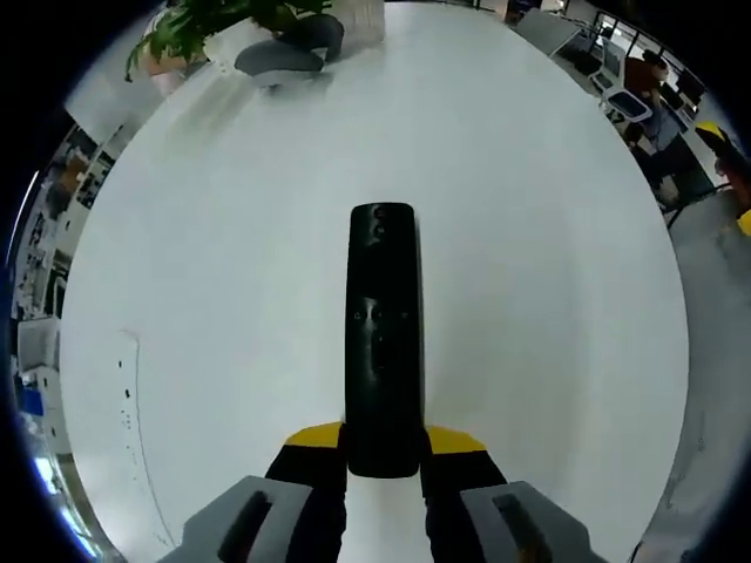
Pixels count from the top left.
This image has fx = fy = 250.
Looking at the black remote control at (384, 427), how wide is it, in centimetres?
Maybe 3.7 centimetres.

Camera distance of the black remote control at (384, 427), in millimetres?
Close to 105 millimetres.

